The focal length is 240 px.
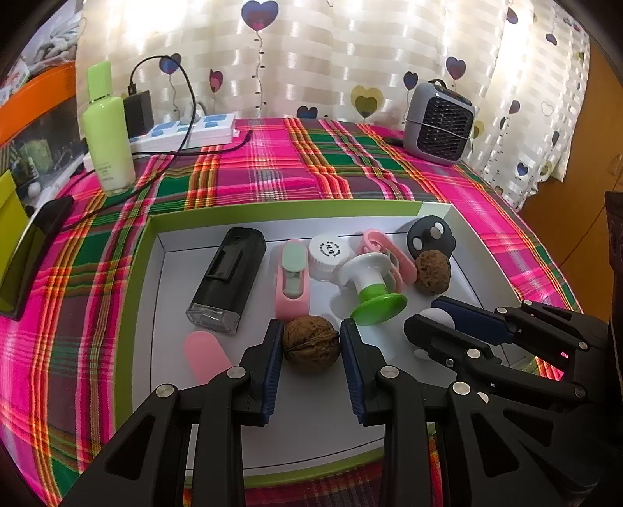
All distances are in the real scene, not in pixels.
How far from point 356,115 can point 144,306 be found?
0.515m

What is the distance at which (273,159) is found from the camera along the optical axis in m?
0.256

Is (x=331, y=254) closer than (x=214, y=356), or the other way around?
(x=214, y=356)

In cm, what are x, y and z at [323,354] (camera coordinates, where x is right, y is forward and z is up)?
(0.6, 10.3, -4.0)

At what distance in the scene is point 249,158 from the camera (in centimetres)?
25.0

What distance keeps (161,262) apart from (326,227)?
12.0 centimetres

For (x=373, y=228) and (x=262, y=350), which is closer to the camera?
(x=262, y=350)

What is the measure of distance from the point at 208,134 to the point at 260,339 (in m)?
0.275

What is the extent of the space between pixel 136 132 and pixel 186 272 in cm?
27.5

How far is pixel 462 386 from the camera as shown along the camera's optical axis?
6.2 centimetres

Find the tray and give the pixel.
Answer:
(273, 209)

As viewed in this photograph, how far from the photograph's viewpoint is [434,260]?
5.64 inches

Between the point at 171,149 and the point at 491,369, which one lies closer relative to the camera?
the point at 491,369

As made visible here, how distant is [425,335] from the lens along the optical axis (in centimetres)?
11.7

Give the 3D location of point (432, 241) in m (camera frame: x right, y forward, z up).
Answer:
(0.094, 0.168, 0.018)

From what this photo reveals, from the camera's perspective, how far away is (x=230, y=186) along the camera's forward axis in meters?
0.211

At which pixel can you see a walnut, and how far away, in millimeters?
(310,341), 103 millimeters

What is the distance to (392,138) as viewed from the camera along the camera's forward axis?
0.375m

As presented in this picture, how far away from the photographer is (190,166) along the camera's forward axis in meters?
0.233
